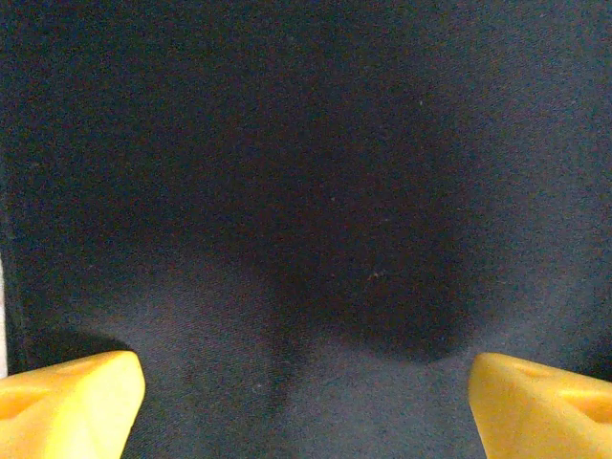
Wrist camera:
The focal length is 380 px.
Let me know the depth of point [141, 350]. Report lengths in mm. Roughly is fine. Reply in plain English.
Maybe 90 millimeters.
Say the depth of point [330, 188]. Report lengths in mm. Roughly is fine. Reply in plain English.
Estimated at 92 millimeters.
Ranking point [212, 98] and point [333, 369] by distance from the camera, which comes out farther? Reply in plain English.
That would be point [333, 369].
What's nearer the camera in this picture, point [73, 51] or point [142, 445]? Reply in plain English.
Point [73, 51], it seems.
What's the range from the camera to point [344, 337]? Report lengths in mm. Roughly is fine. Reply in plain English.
Somewhere near 103 millimeters.
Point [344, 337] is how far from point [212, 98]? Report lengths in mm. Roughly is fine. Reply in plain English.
My estimate is 69 millimeters.
